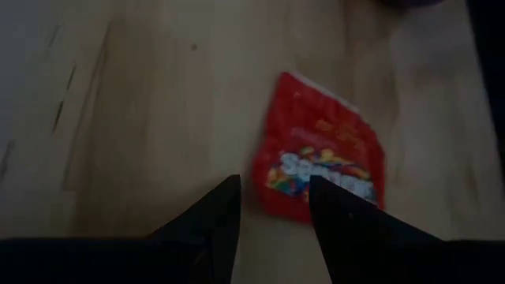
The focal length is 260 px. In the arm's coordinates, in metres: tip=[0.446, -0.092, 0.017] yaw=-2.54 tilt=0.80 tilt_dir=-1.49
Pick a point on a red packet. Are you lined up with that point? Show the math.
Red packet: at (323, 154)
Where the gripper would land if lowered straight down: (267, 191)
Offset right in the image ≈ 0.030 m
Offset up in the image ≈ 0.021 m
Image right, in the arm's axes = (cos(yaw), sin(yaw)) = (cos(-2.54), sin(-2.54)) = (-0.824, -0.566)
Image up, in the arm's axes = (-sin(yaw), cos(yaw)) = (0.566, -0.824)
Move = offset right × image right + offset up × image up = 0.030 × (-0.824, -0.566) + 0.021 × (0.566, -0.824) = (-0.013, -0.034) m
New position = tip + move = (0.446, -0.092) + (-0.013, -0.034) = (0.433, -0.126) m
Length of the move = √((-0.013)² + (-0.034)²) = 0.036 m
Lined up (within 0.02 m)? 0.036 ≥ 0.02, so no
